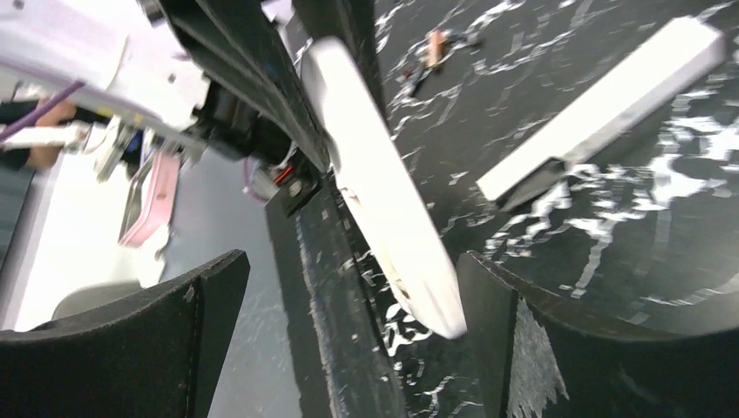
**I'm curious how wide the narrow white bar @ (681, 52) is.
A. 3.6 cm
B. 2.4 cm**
A. 3.6 cm

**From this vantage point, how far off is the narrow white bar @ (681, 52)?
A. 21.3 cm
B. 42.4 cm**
A. 21.3 cm

